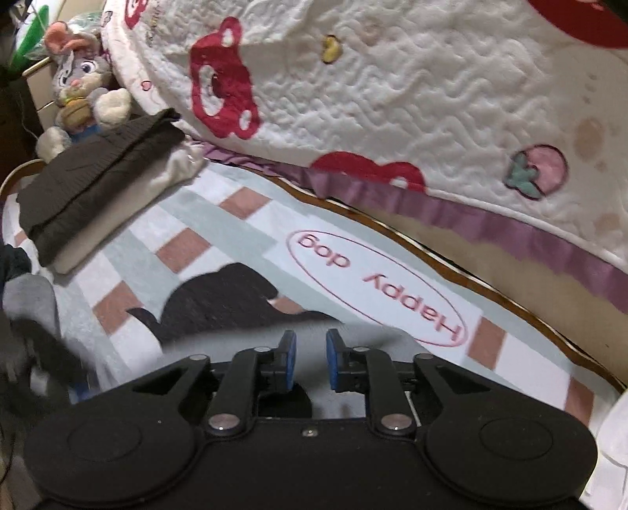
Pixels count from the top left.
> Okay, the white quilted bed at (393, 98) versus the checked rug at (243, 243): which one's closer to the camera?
The white quilted bed
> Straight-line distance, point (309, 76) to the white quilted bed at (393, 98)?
Approx. 13.5 centimetres
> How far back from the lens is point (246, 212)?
Approx. 47.3 centimetres
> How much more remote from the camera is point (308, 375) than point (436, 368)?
Approx. 21.2 centimetres
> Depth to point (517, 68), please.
Approx. 19.0 centimetres
